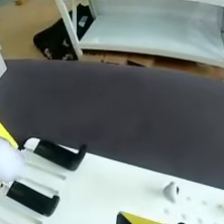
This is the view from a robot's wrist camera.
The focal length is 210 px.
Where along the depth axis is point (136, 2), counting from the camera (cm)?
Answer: 168.6 centimetres
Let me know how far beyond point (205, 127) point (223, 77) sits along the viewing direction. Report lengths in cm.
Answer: 111.9 centimetres
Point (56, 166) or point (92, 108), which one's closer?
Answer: point (56, 166)
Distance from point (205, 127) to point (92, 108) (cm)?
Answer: 16.2 centimetres
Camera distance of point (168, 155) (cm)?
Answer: 24.7 centimetres
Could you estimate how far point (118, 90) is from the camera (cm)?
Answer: 32.6 centimetres
